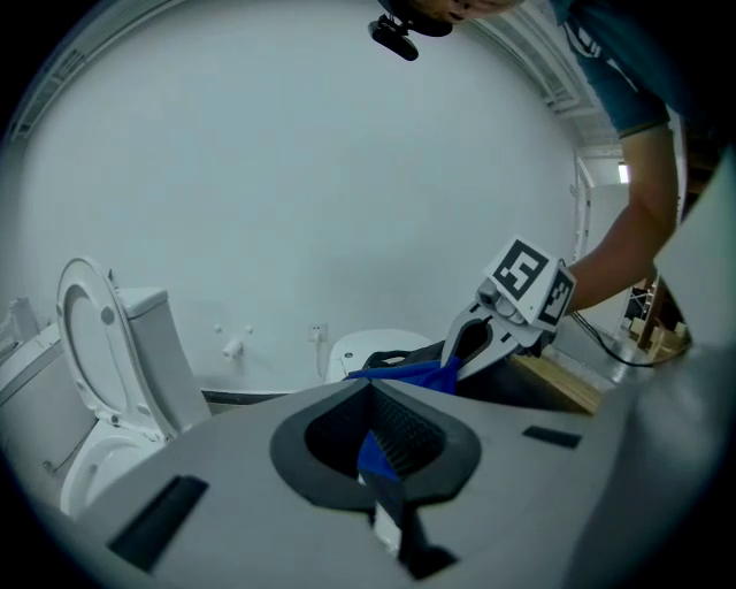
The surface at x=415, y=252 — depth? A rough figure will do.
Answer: around 0.73 meters
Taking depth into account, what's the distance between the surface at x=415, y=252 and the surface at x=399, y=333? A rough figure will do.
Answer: around 0.36 meters
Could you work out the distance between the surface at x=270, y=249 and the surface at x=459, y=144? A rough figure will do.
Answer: around 0.98 meters
